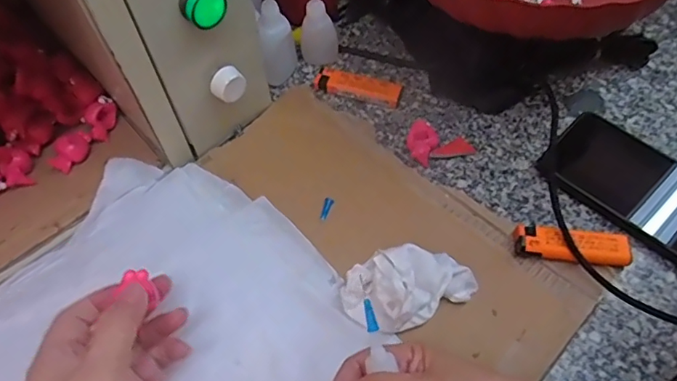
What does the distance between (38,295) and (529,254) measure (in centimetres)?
35.5

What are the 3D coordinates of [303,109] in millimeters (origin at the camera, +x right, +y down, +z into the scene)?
(-31, -73, 467)

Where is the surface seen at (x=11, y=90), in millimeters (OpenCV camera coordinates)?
(-277, -84, 438)

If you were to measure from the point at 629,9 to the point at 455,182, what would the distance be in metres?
0.174

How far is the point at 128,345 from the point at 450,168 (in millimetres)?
281

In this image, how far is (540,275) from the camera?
38.1 centimetres

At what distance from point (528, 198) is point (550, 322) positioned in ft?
0.335

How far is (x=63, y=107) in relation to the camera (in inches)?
17.23

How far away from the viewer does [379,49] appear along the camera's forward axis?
1.698ft

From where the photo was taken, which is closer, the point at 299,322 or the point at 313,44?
the point at 299,322

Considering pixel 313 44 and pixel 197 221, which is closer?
pixel 197 221

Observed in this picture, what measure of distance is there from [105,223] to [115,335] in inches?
5.87

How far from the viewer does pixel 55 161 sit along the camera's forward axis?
1.361 feet

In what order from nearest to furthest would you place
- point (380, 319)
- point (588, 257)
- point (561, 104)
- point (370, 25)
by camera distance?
point (380, 319) → point (588, 257) → point (561, 104) → point (370, 25)

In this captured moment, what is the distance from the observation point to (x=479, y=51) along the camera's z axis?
0.447 m

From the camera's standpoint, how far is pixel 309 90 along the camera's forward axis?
483mm

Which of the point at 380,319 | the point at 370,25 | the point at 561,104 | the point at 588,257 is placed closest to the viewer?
the point at 380,319

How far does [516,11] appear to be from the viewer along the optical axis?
0.366 metres

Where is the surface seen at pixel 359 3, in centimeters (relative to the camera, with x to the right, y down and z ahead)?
(2.2, -19.5, 54.2)

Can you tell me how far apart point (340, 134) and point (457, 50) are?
130 millimetres

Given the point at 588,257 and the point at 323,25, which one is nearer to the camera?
the point at 588,257

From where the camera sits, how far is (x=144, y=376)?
1.013 feet

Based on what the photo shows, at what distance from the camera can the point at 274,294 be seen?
1.189ft
